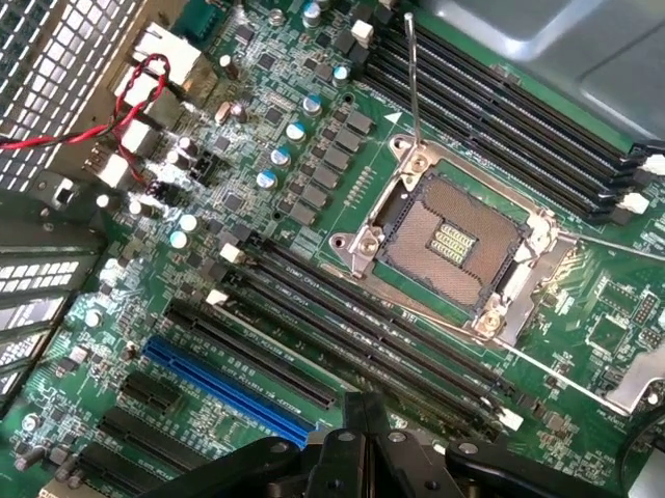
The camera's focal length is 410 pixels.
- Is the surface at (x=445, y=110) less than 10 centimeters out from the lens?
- Nope.
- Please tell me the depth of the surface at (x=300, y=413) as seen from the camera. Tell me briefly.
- About 20.1 centimeters from the camera.
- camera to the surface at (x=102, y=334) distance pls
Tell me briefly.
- Looks like 19.8 centimeters.
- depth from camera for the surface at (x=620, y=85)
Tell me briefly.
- 17.7 centimeters.
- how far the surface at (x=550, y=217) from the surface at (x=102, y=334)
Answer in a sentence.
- They're about 22.7 centimeters apart.
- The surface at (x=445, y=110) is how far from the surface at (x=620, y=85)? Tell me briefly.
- Straight line: 7.5 centimeters.
